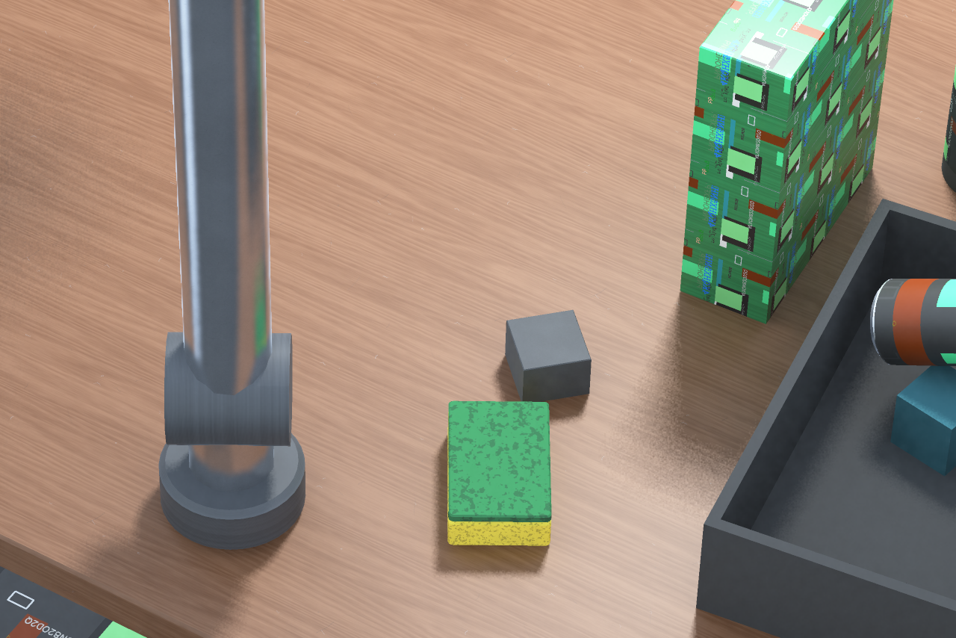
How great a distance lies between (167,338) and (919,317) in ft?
1.490

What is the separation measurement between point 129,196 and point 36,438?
220mm

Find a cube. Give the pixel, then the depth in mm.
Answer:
(928,418), 2411 mm

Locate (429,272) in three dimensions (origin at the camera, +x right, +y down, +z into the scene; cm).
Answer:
(-3.1, -3.0, 254.9)

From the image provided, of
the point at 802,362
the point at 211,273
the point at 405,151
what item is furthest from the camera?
the point at 405,151

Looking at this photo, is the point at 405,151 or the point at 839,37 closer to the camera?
the point at 839,37

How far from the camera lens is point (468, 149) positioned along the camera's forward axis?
263.0 cm

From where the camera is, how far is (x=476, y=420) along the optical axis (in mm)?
2421

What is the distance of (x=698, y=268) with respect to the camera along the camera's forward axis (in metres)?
2.519

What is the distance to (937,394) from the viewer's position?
2.421 meters

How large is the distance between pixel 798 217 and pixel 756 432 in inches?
7.84

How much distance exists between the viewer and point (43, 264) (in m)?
2.547

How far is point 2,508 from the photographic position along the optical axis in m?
2.401

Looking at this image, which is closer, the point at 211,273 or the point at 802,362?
the point at 211,273

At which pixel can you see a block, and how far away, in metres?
[547, 356], 2.455 metres

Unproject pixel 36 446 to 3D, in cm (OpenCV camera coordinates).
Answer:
(-27.0, 7.8, 243.7)

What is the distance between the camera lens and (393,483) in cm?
242.2

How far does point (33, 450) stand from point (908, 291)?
0.542 m

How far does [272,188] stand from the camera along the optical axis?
260.0cm
